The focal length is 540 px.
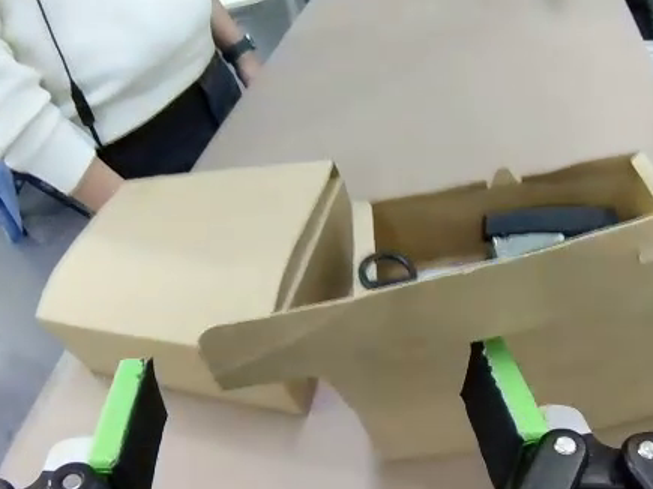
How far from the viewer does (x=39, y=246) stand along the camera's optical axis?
2.102 m

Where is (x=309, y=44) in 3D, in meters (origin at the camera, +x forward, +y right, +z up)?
(0.866, -0.024, 0.333)

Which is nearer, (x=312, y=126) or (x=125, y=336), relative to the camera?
(x=125, y=336)

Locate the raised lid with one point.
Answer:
(521, 335)

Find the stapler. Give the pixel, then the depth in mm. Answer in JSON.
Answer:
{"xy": [548, 222], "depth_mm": 397}

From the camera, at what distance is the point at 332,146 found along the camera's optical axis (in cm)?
63.6

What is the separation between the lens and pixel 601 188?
0.399m

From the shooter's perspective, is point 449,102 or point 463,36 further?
point 463,36

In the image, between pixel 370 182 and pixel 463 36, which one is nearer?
pixel 370 182

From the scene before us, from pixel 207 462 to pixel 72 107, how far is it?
0.520 metres

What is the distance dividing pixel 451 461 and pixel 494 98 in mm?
438

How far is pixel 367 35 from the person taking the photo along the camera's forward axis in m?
0.832

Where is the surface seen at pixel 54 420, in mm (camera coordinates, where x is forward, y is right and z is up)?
(456, -255, -171)

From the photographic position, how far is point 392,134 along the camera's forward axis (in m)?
0.622

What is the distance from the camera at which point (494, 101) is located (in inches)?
24.18

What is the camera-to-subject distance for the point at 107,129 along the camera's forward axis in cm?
71.8

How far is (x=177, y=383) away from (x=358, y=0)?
795 mm

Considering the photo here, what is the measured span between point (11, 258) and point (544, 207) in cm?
230.1

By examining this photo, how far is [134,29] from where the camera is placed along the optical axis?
67.8 centimetres
